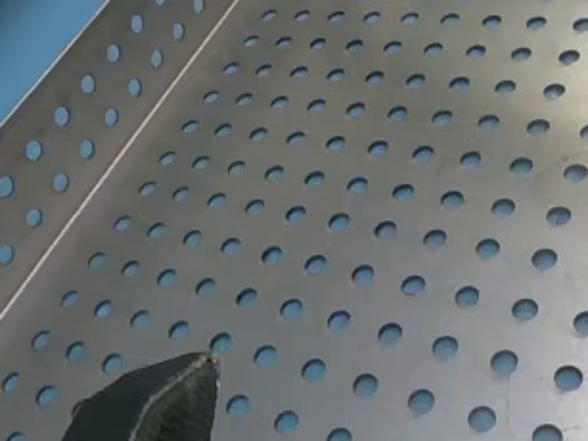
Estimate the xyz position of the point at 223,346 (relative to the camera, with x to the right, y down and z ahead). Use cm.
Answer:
(-1.9, 3.4, 19.9)

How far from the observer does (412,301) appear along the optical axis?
18.3cm

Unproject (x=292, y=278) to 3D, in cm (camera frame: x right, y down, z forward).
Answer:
(0.0, 1.6, 20.2)

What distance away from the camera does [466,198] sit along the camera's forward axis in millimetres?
197

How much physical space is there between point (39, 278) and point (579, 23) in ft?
0.60

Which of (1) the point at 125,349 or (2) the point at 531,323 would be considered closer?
(2) the point at 531,323

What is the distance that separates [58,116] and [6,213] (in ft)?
0.13

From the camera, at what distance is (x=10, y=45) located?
33.8 cm

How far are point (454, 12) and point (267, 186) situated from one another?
8.5 centimetres

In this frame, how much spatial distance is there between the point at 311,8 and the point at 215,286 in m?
0.12

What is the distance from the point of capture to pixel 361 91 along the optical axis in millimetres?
240

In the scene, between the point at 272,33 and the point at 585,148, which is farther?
the point at 272,33

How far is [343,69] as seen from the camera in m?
0.25

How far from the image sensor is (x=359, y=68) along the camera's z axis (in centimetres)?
24.7

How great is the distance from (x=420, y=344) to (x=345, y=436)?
0.03 m

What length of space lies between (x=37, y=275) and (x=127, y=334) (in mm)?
46

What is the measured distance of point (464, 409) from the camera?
0.16 m

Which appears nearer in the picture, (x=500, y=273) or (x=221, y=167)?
(x=500, y=273)

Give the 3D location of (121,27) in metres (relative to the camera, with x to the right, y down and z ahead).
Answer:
(-0.061, -0.068, 0.283)

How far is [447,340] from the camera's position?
17.3 centimetres

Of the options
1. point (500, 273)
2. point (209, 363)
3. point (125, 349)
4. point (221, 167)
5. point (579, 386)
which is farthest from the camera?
point (221, 167)

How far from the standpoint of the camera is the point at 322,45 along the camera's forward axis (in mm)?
263

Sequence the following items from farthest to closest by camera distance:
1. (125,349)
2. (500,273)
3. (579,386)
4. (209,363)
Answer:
(125,349), (500,273), (579,386), (209,363)
